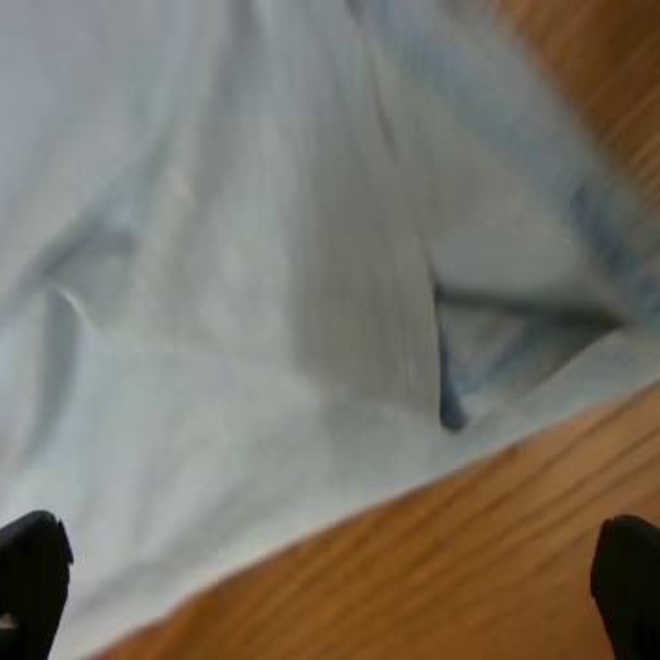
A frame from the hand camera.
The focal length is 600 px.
[request] Advance the TCP 15 centimetres along its approach direction: would it remain short of the cloth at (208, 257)? Format: JSON
[reply] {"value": false}
[request] Operator check: the cloth left or right of TCP? Format: JSON
[reply] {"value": "left"}
